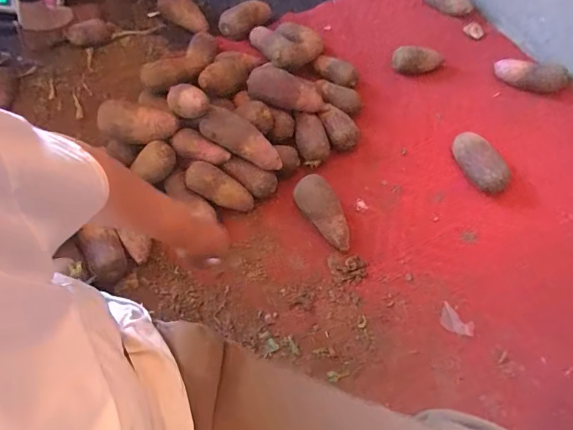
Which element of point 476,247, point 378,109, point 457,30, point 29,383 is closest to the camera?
point 29,383

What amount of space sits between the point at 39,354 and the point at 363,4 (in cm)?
127.8

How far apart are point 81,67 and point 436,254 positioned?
0.959 meters

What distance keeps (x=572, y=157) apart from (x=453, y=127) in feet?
0.862

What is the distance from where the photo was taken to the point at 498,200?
0.946 m

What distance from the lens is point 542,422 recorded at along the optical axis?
2.530 feet

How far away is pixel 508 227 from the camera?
93.1 cm

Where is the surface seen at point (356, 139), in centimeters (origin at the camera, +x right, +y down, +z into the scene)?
(15.7, -17.2, 97.1)

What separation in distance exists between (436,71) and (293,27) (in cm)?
39.0

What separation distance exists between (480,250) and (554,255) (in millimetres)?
150

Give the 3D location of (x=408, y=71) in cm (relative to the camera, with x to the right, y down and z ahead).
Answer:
(30.9, -36.8, 109.7)

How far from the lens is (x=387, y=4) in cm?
122.6

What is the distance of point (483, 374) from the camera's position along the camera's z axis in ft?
2.652

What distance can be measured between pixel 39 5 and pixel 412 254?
1.036 m

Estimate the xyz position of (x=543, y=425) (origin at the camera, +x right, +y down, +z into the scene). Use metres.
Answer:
(0.433, 0.357, 0.768)

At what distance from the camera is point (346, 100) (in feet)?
3.412

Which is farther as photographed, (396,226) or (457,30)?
(457,30)

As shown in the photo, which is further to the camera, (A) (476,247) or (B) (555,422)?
(A) (476,247)

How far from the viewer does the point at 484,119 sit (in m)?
1.045

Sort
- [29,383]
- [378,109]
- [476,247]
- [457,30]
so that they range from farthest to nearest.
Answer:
[457,30]
[378,109]
[476,247]
[29,383]

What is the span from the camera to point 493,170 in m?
0.925

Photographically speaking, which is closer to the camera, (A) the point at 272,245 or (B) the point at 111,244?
(B) the point at 111,244

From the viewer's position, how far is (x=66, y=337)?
0.743 ft
